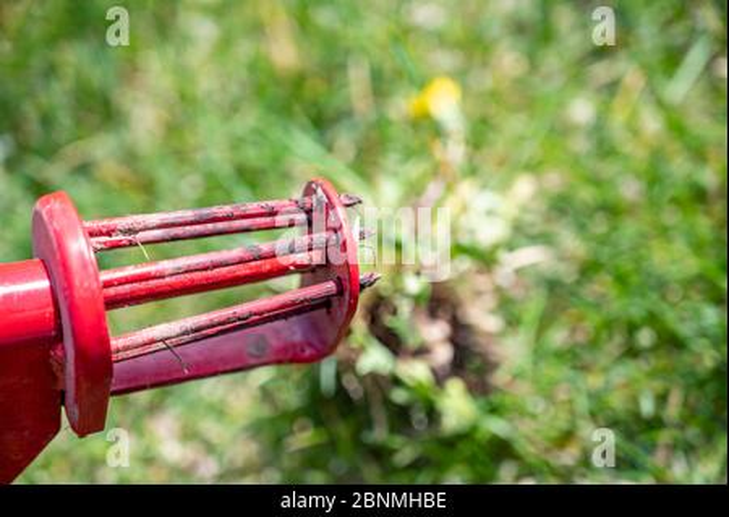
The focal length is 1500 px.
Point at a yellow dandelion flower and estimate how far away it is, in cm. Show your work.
Position in the image: (436, 99)
Edges: (410, 112), (459, 88)
Apparent size = √((459 - 410)² + (112 - 88)²) = 55 px
True size ≈ 3.2 cm
Distance = focal length × true size / apparent size = 1500 × 3.2 / 55 = 87.3 cm
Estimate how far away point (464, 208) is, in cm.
82.3
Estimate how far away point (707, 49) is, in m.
0.937
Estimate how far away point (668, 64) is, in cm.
94.7
